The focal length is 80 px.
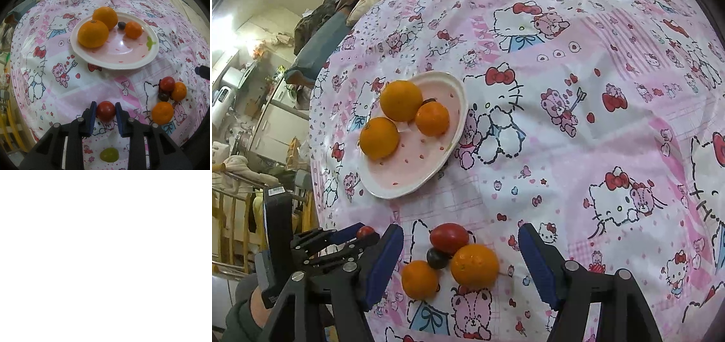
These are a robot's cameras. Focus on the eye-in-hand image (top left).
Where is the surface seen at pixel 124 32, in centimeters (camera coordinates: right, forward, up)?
(4.8, 17.0, 13.0)

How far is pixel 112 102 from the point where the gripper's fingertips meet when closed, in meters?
0.01

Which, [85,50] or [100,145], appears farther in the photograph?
[85,50]

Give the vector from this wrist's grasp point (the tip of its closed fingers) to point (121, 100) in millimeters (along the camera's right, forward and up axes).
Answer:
(28, 5, 7)

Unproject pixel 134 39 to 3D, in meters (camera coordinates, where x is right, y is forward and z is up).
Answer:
(0.068, 0.165, 0.107)

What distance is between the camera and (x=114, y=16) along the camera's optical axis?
0.448 ft

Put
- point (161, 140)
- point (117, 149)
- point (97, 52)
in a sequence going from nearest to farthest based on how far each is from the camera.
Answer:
point (161, 140) < point (117, 149) < point (97, 52)

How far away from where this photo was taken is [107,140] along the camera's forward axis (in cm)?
11.5

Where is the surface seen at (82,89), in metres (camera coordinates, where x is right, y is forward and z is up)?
(-0.038, 0.133, -0.009)

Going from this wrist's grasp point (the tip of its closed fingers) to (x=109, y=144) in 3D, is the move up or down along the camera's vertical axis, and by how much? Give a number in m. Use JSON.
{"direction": "down", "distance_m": 0.073}

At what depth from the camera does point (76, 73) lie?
137 millimetres

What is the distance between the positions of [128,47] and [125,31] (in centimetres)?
4.2

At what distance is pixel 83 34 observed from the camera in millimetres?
120

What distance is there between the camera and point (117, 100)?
13.5 cm

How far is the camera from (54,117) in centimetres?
11.0

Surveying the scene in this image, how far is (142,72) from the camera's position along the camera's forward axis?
14.5 cm

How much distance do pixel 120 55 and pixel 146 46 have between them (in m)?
0.07

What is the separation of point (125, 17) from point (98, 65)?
184 mm

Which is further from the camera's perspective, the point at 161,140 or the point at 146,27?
the point at 146,27

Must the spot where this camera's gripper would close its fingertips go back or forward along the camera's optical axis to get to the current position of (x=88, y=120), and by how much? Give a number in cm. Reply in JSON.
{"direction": "back", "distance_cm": 5.2}

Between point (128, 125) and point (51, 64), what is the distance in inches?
6.48

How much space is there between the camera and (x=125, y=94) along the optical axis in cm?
13.8

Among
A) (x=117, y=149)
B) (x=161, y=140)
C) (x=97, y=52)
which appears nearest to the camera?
(x=161, y=140)

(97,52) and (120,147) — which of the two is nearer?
(120,147)

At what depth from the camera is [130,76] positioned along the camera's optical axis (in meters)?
0.14

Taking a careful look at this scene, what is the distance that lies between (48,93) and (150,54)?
20.9 centimetres

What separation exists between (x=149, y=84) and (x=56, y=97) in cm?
17.5
